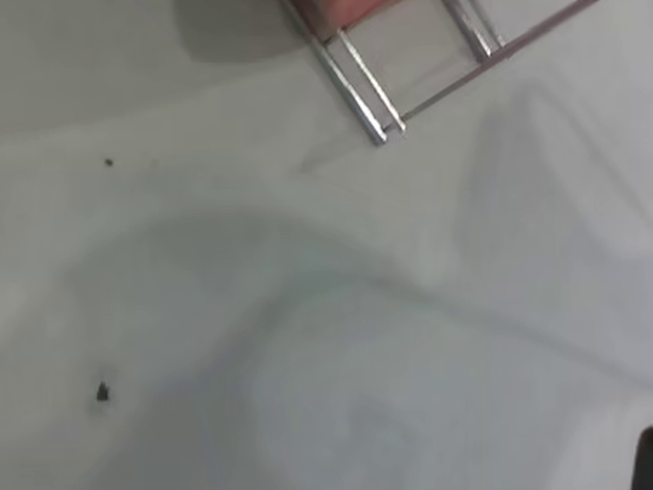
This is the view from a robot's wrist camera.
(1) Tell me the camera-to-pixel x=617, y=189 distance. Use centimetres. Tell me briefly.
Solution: It's about 48 centimeters away.
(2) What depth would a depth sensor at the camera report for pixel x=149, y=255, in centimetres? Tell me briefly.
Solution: Close to 29 centimeters.
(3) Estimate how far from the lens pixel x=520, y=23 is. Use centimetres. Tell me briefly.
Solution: 47 centimeters or so.
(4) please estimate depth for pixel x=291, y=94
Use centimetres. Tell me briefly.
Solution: 35 centimeters from the camera.
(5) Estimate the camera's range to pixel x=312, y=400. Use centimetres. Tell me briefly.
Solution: The depth is 32 centimeters.
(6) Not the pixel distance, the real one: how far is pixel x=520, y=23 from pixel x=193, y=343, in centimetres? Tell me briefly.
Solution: 25 centimeters or so.
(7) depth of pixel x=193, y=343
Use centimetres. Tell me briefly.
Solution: Close to 29 centimeters.
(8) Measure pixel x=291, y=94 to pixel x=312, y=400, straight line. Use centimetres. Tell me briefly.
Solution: Roughly 10 centimeters.
